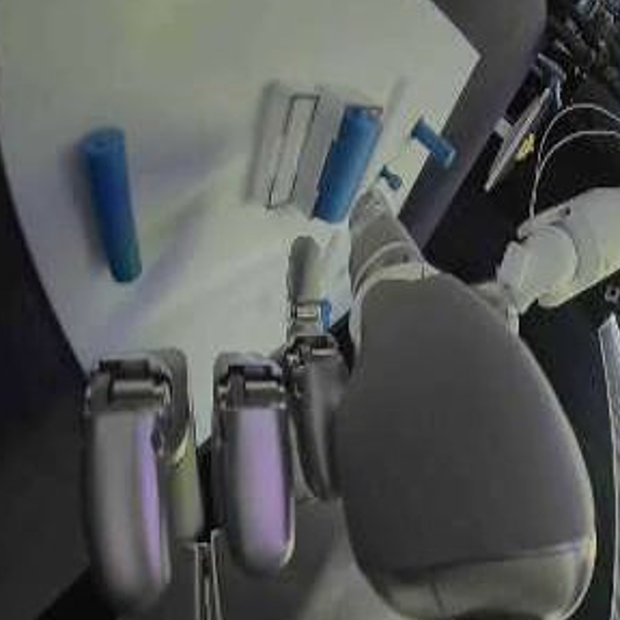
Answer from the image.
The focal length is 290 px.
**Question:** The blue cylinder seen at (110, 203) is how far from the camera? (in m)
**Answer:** 0.086 m

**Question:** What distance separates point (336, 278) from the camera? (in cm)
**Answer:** 35.9 cm

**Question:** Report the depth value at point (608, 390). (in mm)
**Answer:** 1569 mm

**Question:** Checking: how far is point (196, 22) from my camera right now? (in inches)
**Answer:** 3.2 in

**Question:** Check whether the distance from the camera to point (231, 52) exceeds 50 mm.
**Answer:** yes

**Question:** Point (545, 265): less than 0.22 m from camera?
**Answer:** no

